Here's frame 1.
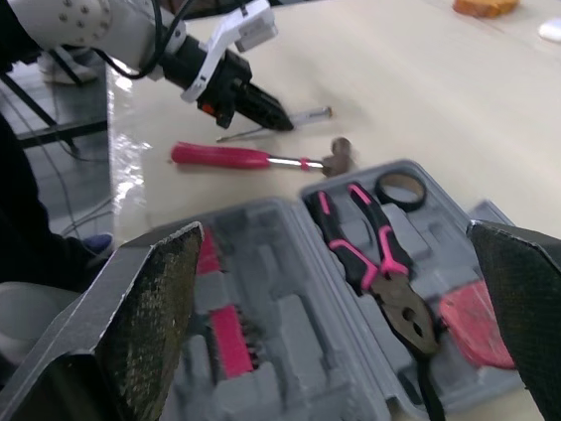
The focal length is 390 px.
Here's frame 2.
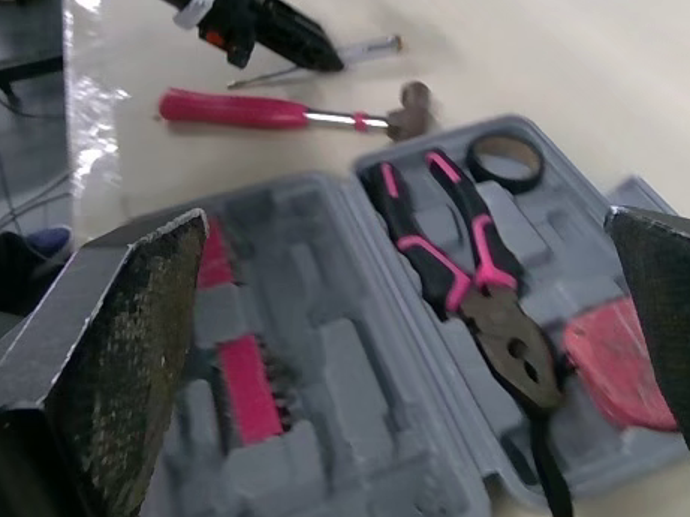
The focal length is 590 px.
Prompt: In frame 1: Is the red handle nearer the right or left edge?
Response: left

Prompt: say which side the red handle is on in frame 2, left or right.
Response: left

